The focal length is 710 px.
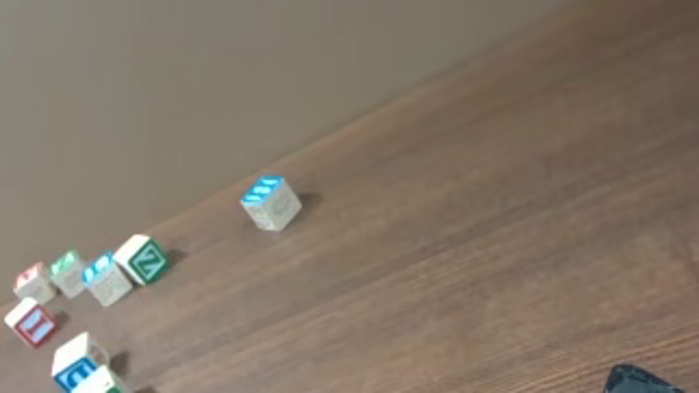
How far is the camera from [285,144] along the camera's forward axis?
0.65 meters

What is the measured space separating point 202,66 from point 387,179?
0.20 metres

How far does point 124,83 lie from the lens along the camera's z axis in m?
0.61

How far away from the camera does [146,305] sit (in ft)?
1.83

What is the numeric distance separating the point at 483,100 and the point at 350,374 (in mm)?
250

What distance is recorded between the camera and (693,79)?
43.7 centimetres

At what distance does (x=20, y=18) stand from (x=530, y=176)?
1.435 feet

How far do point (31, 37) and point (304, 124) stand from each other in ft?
0.84

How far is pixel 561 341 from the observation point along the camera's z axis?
0.33 meters

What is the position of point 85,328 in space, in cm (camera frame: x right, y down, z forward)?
(-22.2, 11.2, 58.0)

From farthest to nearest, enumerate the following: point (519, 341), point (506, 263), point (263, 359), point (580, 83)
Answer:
point (580, 83)
point (263, 359)
point (506, 263)
point (519, 341)

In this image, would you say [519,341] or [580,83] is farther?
[580,83]

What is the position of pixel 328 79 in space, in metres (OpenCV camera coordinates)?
(-0.019, -0.104, 0.619)

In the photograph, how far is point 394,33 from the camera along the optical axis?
1.973 feet

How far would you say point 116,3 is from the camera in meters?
0.57

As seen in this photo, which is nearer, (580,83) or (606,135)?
(606,135)

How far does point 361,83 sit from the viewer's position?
0.62 metres

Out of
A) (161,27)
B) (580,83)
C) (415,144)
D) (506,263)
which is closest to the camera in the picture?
(506,263)

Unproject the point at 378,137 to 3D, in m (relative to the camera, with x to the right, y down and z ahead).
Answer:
(0.022, -0.049, 0.585)

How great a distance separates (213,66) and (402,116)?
0.17 m

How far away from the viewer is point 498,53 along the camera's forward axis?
59.2 centimetres

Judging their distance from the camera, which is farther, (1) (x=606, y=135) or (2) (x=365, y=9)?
(2) (x=365, y=9)

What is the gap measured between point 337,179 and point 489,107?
0.13m
